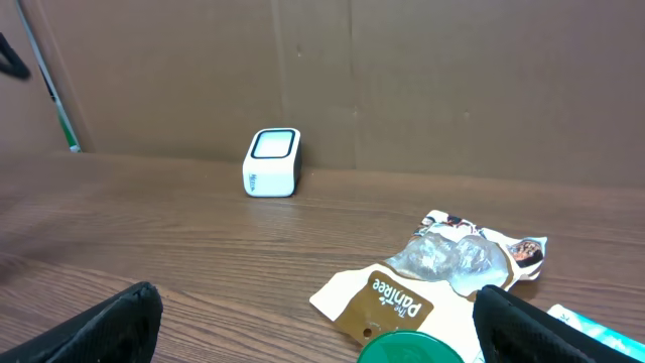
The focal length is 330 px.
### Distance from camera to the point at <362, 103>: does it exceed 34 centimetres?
yes

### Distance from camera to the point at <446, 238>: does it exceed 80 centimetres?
no

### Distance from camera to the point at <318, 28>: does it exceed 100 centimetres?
no

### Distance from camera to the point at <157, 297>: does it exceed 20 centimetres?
no

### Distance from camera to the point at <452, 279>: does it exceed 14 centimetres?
yes

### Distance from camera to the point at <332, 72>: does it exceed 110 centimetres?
no

